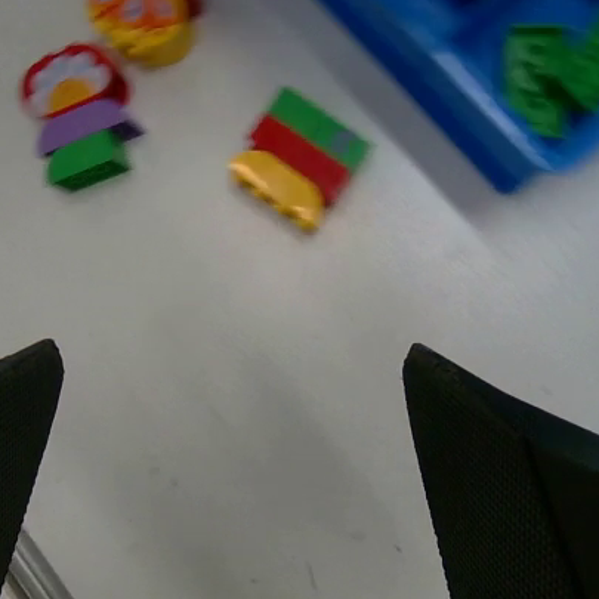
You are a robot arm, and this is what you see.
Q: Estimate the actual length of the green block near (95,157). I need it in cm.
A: 5.0
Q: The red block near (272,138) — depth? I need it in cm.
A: 33.8
